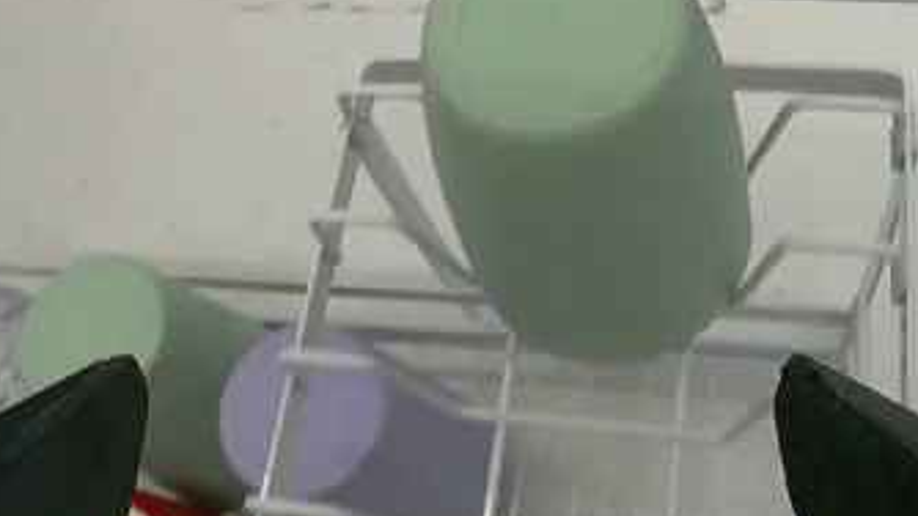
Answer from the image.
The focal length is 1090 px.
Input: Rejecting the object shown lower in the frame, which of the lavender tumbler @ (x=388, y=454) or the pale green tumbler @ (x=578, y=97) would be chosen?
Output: The pale green tumbler
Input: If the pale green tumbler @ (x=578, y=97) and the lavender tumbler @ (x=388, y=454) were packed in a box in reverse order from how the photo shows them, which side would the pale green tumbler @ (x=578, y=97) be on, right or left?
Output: Left
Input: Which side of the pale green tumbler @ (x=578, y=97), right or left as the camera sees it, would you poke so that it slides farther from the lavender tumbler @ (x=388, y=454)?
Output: Left
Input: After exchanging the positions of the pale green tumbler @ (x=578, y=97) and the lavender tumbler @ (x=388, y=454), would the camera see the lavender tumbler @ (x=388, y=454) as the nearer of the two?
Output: Yes
